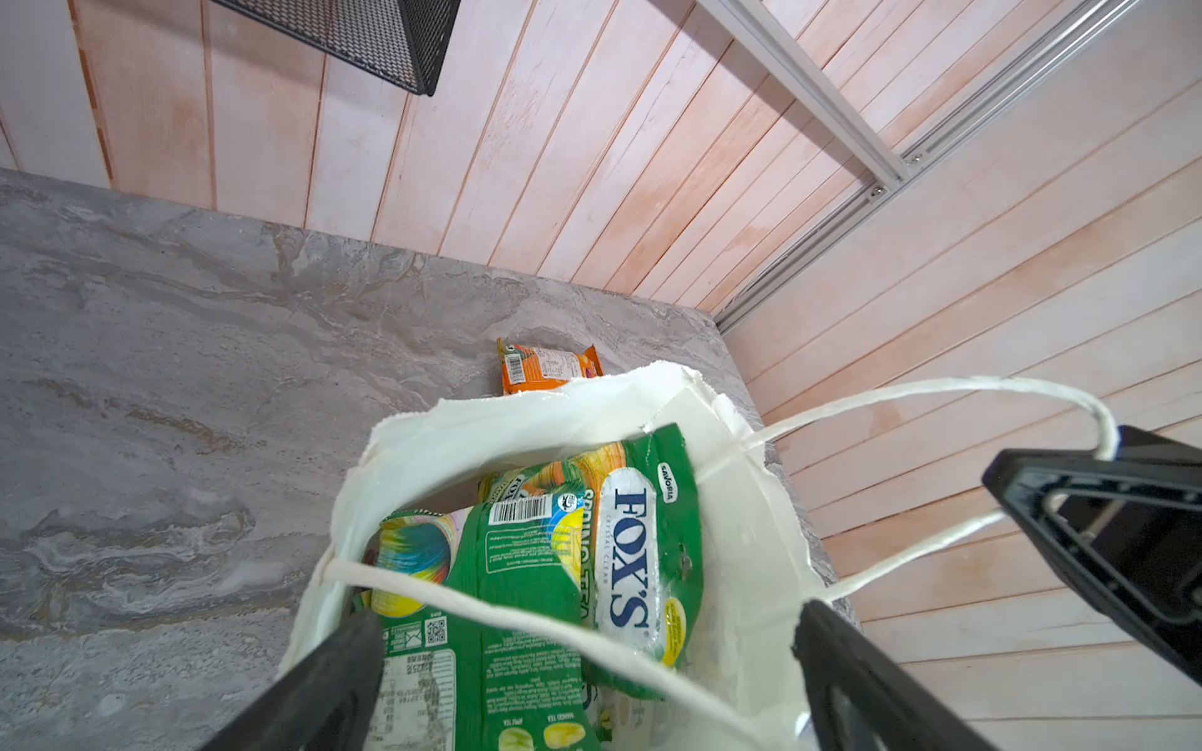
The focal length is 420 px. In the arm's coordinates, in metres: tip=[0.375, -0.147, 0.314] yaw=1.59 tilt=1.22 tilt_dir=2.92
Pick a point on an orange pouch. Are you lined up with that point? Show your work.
Orange pouch: pixel (536, 368)
Where the gripper would land, going straight down: (361, 710)
Error right in the image ≈ 0.087 m
Error up in the image ≈ 0.298 m
Image right, in the arm's axes = (cos(yaw), sin(yaw)) = (cos(1.59), sin(1.59)) = (-0.019, 1.000)
Image up, in the arm's axes = (-sin(yaw), cos(yaw)) = (-1.000, -0.019)
Move = error right × image right + error up × image up = 0.087 × (-0.019, 1.000) + 0.298 × (-1.000, -0.019) = (-0.300, 0.081) m
Goal = tip + move = (0.375, -0.147) + (-0.300, 0.081) = (0.075, -0.066) m
Distance to move = √((-0.300)² + 0.081²) = 0.311 m
Lined up (within 0.02 m)? 0.311 ≥ 0.02, so no
